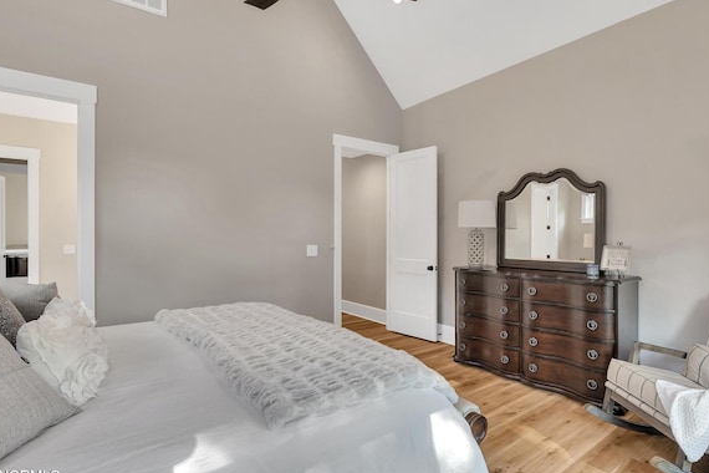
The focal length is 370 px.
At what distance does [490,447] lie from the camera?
2.16 m

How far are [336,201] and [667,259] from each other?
282cm

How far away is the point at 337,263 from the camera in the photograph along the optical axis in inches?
159

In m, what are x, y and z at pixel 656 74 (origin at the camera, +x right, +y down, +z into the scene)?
(2.19, -1.18, 2.78)

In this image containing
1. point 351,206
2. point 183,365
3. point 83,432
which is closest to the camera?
point 83,432

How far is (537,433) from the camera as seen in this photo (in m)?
2.33

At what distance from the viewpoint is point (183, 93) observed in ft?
10.2

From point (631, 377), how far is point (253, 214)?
3.05 meters

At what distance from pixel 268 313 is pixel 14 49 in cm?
250

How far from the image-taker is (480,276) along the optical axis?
134 inches

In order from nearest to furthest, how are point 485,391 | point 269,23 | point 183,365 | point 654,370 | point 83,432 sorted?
point 83,432 < point 183,365 < point 654,370 < point 485,391 < point 269,23

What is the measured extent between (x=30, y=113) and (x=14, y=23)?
7.01 feet

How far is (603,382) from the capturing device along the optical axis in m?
2.65

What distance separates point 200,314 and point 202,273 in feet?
3.86

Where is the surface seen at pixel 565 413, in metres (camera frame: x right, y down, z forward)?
(1.43, 1.20, 2.59)

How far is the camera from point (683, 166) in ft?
8.71

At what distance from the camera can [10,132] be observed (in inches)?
163

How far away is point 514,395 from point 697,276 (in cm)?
148

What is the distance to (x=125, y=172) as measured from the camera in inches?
113

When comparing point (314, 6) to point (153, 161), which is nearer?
point (153, 161)

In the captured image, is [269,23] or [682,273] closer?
[682,273]

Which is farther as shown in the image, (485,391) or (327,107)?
(327,107)

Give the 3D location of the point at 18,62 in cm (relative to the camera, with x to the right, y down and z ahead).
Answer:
(-229, -118, 249)
